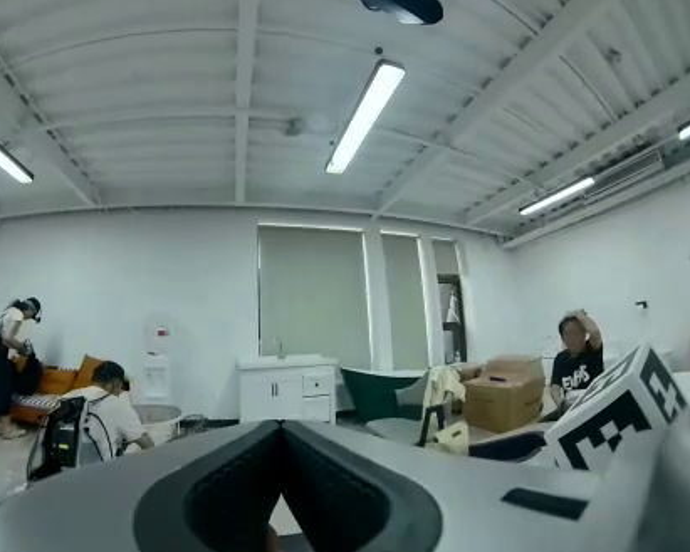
Looking through the camera, the surface at <188, 333> is about 2.40 m away.
Looking through the camera, the surface at <442, 86> is about 1.82 m away.
Looking through the camera, the surface at <83, 96> is about 1.04 m away.
Looking through the camera, the surface at <386, 175> is about 3.05 m away.
Looking through the camera, the surface at <499, 252> is about 4.87 m away.
